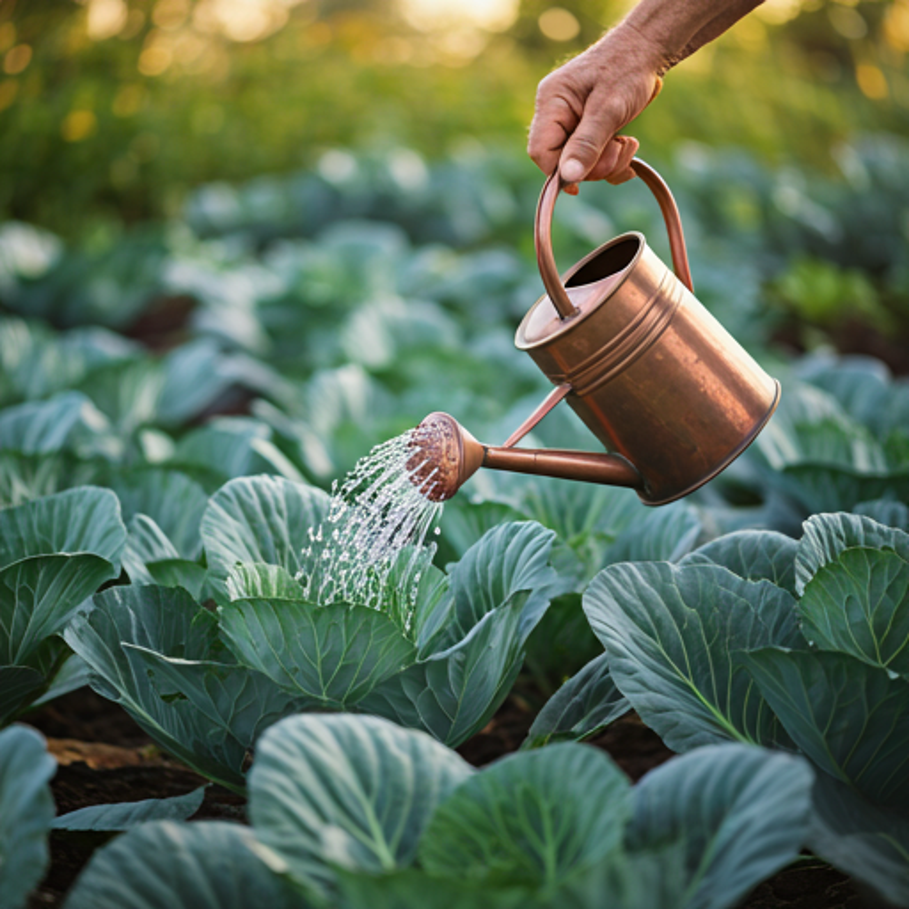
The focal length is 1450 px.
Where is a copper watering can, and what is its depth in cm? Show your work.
Position in the image: (622, 371)
Opposite edges: (426, 492), (714, 318)
Size in the image = √((714 − 426)² + (492 − 318)²) = 336 px
Real size ≈ 26.0 cm
Depth = focal length × real size ÷ size in the image = 1450 × 26.0 ÷ 336 = 112.2 cm
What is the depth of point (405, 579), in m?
1.16
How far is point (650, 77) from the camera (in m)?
1.16
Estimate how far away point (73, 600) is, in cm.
113.5
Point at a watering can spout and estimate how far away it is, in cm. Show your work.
Position in the image: (469, 455)
Opposite edges: (414, 453), (640, 474)
Size in the image = √((640 − 414)² + (474 − 453)²) = 227 px
Real size ≈ 16.3 cm
Depth = focal length × real size ÷ size in the image = 1450 × 16.3 ÷ 227 = 104.1 cm
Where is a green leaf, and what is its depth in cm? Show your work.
Position in the image: (176, 677)
Opposite edges: (93, 600), (251, 746)
Size in the image = √((251 − 93)² + (746 − 600)²) = 215 px
Real size ≈ 16.3 cm
Depth = focal length × real size ÷ size in the image = 1450 × 16.3 ÷ 215 = 109.9 cm
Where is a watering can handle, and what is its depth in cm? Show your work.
Position in the image: (547, 233)
Opposite edges: (537, 252), (677, 215)
Size in the image = √((677 − 537)² + (252 − 215)²) = 145 px
Real size ≈ 11.0 cm
Depth = focal length × real size ÷ size in the image = 1450 × 11.0 ÷ 145 = 110.0 cm
